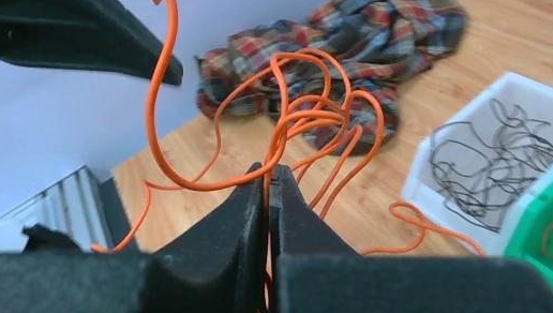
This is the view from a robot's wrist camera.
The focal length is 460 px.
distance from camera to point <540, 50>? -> 611 mm
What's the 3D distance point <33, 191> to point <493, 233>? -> 688 mm
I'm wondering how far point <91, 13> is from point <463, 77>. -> 567 mm
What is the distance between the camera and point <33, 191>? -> 768 mm
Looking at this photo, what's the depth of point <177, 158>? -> 722 mm
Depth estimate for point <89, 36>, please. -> 180 mm
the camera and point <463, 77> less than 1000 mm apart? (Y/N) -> Y
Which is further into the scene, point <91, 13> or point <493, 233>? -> point <493, 233>
